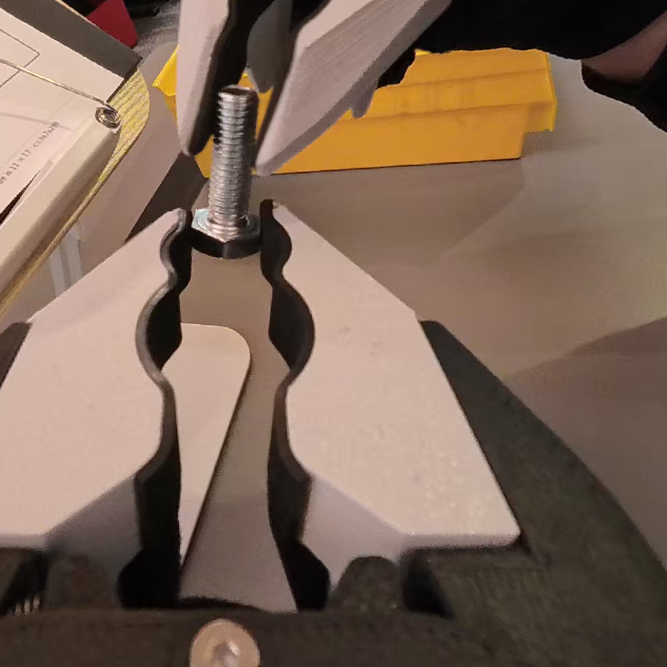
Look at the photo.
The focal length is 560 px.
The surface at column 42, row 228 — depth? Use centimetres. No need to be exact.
19 centimetres
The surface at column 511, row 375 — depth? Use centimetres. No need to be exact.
34 centimetres
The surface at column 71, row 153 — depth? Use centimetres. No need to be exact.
21 centimetres
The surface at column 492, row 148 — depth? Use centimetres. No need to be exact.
44 centimetres
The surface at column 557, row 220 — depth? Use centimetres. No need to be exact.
41 centimetres
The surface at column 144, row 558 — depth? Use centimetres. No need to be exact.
28 centimetres
